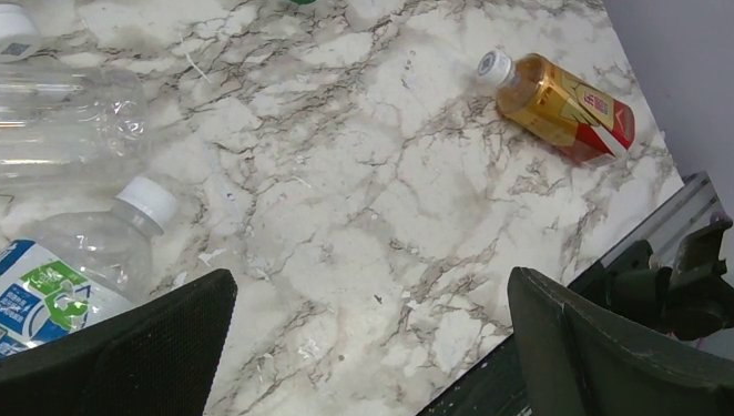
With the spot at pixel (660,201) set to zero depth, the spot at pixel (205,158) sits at -0.272m.
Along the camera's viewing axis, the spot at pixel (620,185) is 0.570m out.
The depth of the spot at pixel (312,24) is 0.403m.
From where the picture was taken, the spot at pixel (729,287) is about 0.374m away.
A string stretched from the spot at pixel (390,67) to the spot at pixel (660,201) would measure 0.419m.
